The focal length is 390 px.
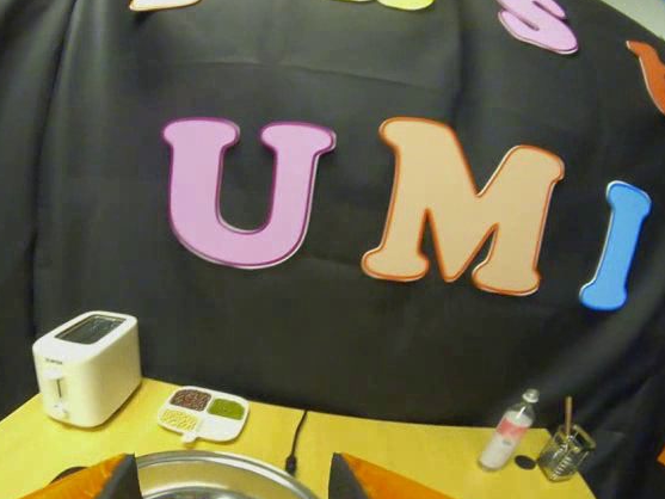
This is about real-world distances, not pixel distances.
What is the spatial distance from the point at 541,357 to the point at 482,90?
24.83 inches

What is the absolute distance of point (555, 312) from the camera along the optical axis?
2.365 ft

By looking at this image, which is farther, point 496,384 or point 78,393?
point 496,384

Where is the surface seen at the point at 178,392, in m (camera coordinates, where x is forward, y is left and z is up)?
(0.653, 0.293, -0.317)

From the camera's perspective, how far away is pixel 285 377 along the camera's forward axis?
0.740m

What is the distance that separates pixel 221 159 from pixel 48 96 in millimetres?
508

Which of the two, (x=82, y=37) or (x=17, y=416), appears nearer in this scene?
(x=17, y=416)

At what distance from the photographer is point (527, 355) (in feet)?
2.401

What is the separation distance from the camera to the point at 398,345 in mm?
728

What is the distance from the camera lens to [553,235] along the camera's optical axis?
70.0cm

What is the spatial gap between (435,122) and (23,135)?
2.908 ft

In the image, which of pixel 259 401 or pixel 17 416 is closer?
pixel 17 416

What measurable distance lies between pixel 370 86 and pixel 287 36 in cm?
21.2

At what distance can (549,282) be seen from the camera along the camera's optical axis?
0.712m

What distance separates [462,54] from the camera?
66.9 cm

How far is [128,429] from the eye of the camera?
20.01 inches

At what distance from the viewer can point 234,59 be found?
0.689m

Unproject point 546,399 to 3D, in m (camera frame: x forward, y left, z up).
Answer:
(0.743, -0.536, -0.362)

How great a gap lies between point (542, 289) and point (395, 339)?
341 millimetres

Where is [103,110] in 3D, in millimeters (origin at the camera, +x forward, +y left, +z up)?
(699, 484, 381)

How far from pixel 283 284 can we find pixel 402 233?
0.251 meters
